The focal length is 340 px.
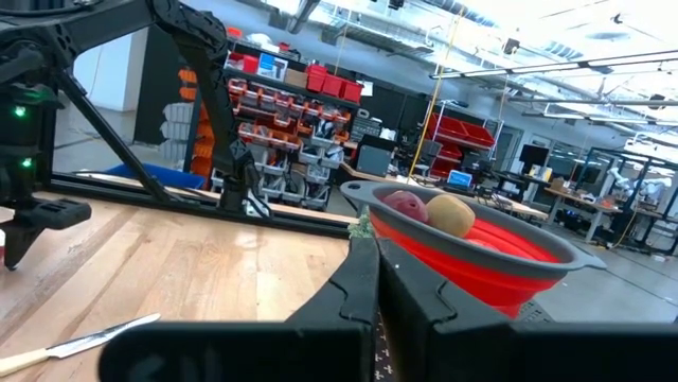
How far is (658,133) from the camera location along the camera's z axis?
548.1 cm

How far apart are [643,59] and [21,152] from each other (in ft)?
20.272

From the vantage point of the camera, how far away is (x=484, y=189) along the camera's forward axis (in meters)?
3.011

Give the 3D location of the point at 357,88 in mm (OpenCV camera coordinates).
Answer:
(121, -740, 2419)

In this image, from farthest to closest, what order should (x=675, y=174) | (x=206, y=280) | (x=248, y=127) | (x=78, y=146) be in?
(x=675, y=174)
(x=78, y=146)
(x=248, y=127)
(x=206, y=280)

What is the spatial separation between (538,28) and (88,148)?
576.0 centimetres

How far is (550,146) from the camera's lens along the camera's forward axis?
5.509 m

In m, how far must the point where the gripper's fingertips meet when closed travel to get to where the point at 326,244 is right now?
0.663

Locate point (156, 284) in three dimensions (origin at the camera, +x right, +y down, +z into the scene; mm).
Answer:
(-253, 126, 465)

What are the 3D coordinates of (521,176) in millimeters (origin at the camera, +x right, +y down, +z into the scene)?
(2816, -256, 5272)

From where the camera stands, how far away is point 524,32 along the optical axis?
15.319 feet

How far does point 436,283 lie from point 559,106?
663.4cm

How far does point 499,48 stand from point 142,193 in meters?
5.587

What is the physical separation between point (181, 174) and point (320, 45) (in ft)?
11.988

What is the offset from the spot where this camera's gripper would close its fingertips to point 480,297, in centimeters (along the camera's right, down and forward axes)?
(9.8, 6.2, 15.4)

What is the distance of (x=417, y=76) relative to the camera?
5407 mm

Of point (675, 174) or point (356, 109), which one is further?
point (675, 174)

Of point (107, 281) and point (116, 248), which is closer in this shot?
point (107, 281)

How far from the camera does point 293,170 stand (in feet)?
8.186

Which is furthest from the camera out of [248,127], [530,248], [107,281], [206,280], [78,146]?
[78,146]

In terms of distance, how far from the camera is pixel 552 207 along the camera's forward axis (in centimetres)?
579.3

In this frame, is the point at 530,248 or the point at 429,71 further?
the point at 429,71

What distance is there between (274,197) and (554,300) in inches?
107.02

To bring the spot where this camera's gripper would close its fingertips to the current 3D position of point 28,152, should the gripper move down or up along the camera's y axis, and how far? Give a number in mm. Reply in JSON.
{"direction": "up", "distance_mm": 66}

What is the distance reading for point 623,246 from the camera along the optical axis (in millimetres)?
5813

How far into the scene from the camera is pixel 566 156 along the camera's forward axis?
5542 mm

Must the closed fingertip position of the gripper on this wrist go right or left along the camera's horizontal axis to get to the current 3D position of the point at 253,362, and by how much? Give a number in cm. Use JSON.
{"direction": "left", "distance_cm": 2.0}
